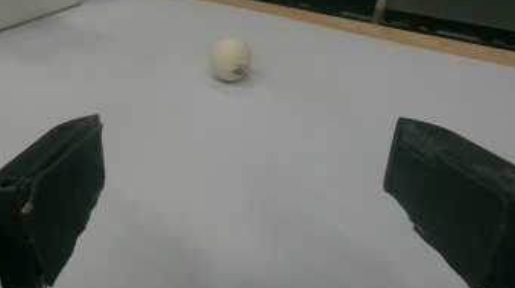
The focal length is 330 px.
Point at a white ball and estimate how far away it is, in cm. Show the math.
Pixel: (230, 53)
Endpoints: (210, 59), (251, 59)
Apparent span = 251 - 210 = 41 px
Physical span ≈ 3.7 cm
Distance = focal length × physical span / apparent span = 330 × 3.7 / 41 = 29.8 cm
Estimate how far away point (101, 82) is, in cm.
31.9
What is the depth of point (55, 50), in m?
0.376
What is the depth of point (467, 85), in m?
0.302
